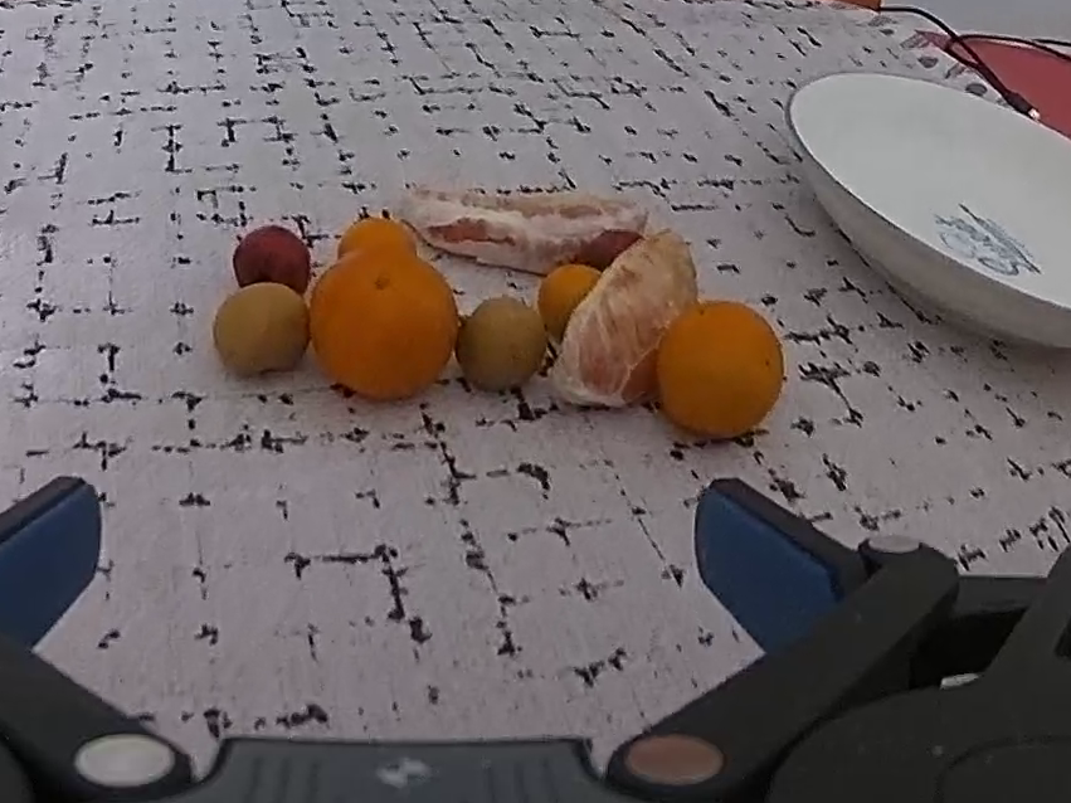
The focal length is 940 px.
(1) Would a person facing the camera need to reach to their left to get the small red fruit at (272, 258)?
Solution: no
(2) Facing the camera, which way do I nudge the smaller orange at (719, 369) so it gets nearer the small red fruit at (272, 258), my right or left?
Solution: right
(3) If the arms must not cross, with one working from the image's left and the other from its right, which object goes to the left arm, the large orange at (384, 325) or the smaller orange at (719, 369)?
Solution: the large orange
